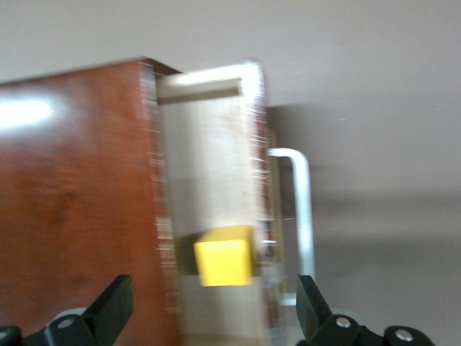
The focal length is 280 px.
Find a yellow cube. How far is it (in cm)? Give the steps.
Pixel: (223, 250)
Edge pixels: (223, 227), (224, 286)
Size in the image = √((224 − 223)² + (286 − 227)²) = 59 px
Real size ≈ 5.9 cm
Depth = focal length × real size ÷ size in the image = 280 × 5.9 ÷ 59 = 28.0 cm
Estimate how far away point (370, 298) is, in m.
0.419
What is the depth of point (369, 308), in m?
0.422
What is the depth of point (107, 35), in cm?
46.4
